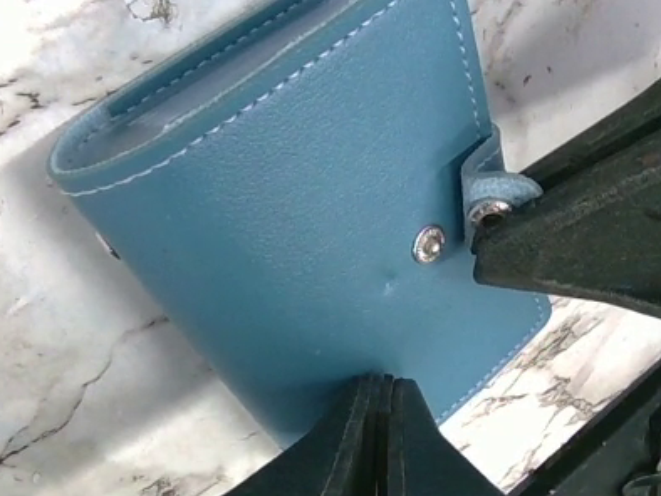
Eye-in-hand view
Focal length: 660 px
Estimate the distance that separates point (x=418, y=215) and point (x=242, y=22). Measure in millimeters. Number only.
48

Estimate the distance that separates point (x=145, y=424) and point (x=292, y=471). Measure in millimeters. Number only.
73

Estimate the distance that separates point (x=338, y=87) and point (x=242, y=235). Measure in millimeters. Number only.
29

Given 200 mm, is point (x=242, y=22) nearer the camera than that?
Yes

